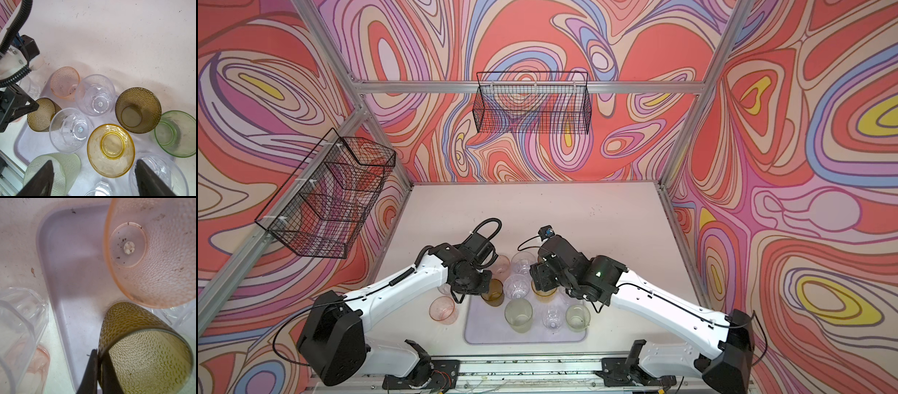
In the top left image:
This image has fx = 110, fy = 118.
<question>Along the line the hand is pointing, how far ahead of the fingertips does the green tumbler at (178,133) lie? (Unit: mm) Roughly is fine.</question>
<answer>128</answer>
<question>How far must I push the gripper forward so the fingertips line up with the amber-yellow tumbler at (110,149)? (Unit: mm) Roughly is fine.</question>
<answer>137</answer>
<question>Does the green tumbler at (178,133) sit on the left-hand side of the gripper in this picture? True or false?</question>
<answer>false</answer>
